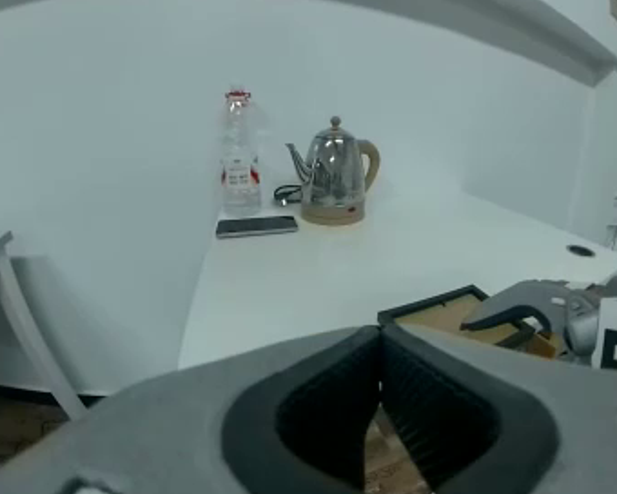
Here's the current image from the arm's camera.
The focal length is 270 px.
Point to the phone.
(x=256, y=224)

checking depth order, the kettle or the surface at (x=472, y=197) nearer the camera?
the kettle

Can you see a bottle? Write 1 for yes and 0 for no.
1

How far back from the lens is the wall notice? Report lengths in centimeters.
not visible

